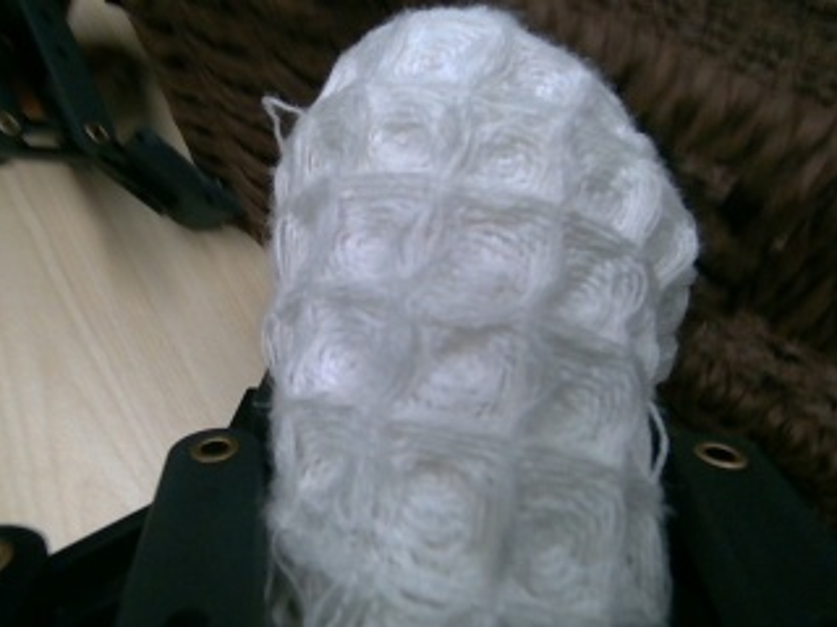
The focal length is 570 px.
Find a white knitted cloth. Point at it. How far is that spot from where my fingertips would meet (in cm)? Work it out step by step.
Where the fingertips would meet: pixel (420, 346), depth ≈ 11.2 cm
White knitted cloth: pixel (485, 233), depth ≈ 6.6 cm
Ahead = object depth - fingertip depth = 6.6 - 11.2 = -4.6 cm
Right of the fingertips ≈ 0.4 cm
Down from the fingertips ≈ -1.6 cm
Distance = √(ahead² + right² + down²) = √((-4.6)² + 0.4² + (-1.6)²) = 4.9 cm
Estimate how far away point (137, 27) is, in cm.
15.0
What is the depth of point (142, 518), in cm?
7.3
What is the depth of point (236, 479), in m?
0.07
